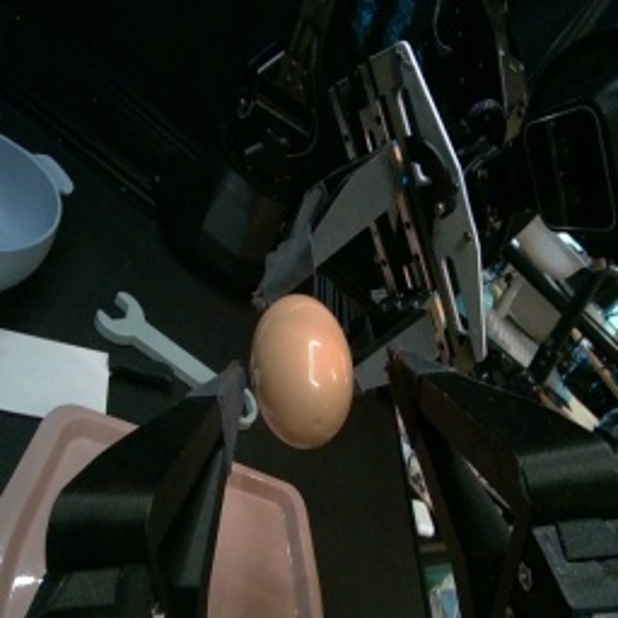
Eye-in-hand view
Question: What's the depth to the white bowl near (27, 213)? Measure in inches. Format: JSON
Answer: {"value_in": 11.8}

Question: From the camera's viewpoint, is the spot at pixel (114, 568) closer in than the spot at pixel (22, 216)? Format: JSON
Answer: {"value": true}

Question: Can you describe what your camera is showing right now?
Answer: My two dark gripper fingers reach in from the bottom, over a dark work surface with a few items on the left, including a light-coloured bowl and a wrench-shaped tool. Robotic equipment with metal brackets stands beyond them, and the right side opens onto a cluttered background.

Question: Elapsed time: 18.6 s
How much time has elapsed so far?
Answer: So far, 18.6 seconds have elapsed.

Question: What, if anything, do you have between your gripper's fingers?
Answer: A smooth, shiny, brownish-orange egg-shaped object is between my fingers.

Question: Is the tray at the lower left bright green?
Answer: No, it's pink.

